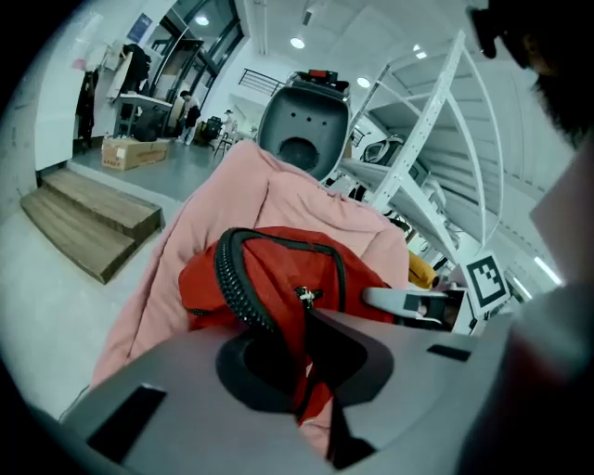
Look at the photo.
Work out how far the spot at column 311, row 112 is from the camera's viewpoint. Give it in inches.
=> about 18.5in
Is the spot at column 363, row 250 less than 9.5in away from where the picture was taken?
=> no
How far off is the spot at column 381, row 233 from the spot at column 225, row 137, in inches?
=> about 163.4in
